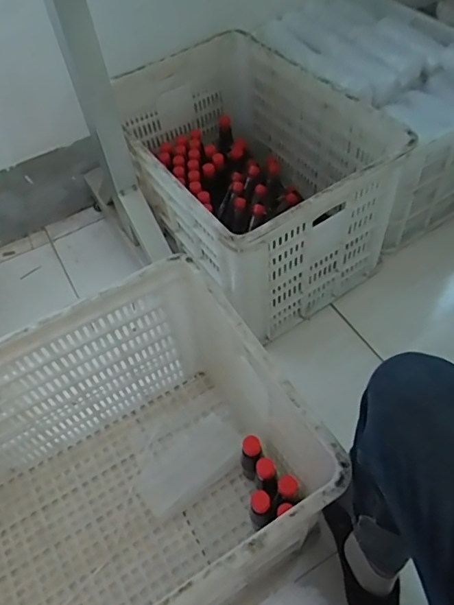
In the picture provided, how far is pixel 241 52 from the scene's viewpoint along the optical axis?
1.18 m

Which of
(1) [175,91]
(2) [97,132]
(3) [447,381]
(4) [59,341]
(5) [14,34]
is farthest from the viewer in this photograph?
(1) [175,91]

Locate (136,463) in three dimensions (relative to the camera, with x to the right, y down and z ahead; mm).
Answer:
(-171, 306, 914)

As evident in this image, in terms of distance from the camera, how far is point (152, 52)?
156.0 cm

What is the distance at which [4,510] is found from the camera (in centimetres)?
88.0

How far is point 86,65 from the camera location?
0.79m

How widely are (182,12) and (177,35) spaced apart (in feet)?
0.24

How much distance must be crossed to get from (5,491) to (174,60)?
984 mm

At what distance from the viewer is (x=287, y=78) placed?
1090 millimetres

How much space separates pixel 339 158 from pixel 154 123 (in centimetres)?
46.6

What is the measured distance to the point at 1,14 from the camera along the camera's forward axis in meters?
1.00

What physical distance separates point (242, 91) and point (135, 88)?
0.29 meters

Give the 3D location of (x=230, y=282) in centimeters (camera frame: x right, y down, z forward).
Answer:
(0.6, -3.8, 91.0)

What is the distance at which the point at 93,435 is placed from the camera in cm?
95.6

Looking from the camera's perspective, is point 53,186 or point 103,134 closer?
point 103,134

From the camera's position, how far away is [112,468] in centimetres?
91.4

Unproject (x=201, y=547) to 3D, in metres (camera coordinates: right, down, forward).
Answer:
(-0.044, 0.422, 0.828)

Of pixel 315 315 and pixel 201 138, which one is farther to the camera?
pixel 201 138

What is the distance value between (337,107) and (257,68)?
0.28 m

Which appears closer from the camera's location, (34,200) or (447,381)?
(447,381)

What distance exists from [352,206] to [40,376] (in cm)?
61.9

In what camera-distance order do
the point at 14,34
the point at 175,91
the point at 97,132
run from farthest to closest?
the point at 175,91, the point at 14,34, the point at 97,132

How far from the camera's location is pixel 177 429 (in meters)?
0.94
